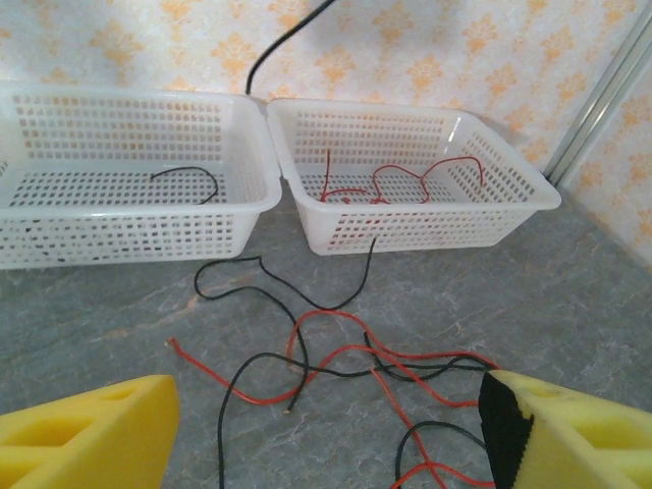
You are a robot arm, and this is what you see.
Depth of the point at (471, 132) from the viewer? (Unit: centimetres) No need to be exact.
Looking through the camera, the point at (471, 132) is about 65 centimeters away.
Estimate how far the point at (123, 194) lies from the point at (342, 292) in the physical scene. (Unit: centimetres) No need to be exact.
distance from the point at (342, 292) to the point at (123, 194) is roughly 31 centimeters
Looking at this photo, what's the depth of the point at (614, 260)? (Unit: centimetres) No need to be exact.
The estimated depth of the point at (614, 260) from the camera is 61 centimeters.
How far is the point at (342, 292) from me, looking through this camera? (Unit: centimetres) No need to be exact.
The scene depth at the point at (342, 292) is 47 centimeters.
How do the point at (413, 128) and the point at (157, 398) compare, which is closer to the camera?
Looking at the point at (413, 128) and the point at (157, 398), what sits nearer the lens is the point at (157, 398).
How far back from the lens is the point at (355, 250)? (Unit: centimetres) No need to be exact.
The range from the camera to the point at (355, 250) is 50 centimeters.
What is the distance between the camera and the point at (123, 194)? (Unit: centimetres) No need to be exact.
The z-distance from the camera to the point at (123, 194) is 52 centimeters.
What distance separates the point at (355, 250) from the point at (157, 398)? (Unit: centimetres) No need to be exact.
The Euclidean distance from the point at (355, 250) to the point at (157, 398) measures 42 centimeters.
